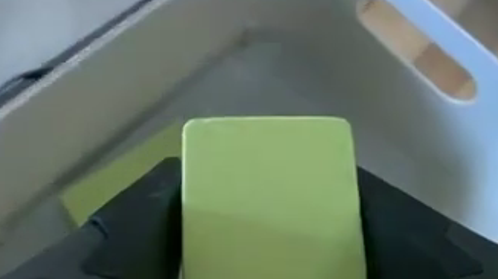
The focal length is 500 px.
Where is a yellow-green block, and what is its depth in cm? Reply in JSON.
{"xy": [271, 212], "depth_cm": 8.4}
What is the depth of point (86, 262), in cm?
6.2
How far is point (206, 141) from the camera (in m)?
0.09
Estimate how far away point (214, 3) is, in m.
0.20
